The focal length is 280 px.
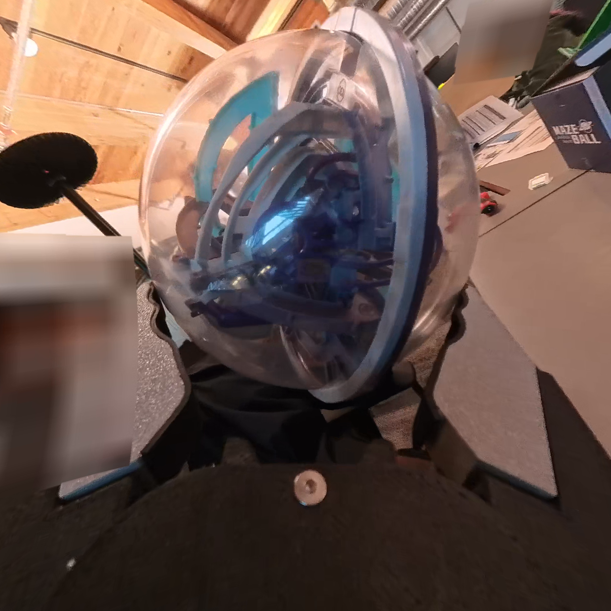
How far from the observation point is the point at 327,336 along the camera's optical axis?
0.323ft

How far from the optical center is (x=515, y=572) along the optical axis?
0.04 meters

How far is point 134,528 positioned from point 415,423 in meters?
0.07

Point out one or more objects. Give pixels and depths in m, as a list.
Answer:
- dark box (599,136): 0.410 m
- maze ball (301,200): 0.090 m

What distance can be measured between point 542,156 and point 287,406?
0.88 meters

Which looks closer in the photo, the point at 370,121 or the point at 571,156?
the point at 370,121

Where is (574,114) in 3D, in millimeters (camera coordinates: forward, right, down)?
(430, 430, -307)

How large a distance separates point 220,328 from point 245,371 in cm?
2.1

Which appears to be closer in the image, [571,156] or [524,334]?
[524,334]

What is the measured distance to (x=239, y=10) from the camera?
10.586 feet

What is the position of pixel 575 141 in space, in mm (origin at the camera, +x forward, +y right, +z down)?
(471, 471, -289)

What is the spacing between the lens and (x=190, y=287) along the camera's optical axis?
105mm

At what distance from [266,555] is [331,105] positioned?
114 mm

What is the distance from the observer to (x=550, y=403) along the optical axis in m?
0.07

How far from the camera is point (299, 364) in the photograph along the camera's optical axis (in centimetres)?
10.6

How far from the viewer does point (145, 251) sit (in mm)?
114

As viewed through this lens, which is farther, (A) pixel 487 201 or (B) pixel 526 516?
(A) pixel 487 201

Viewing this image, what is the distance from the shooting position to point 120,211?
3.94 m
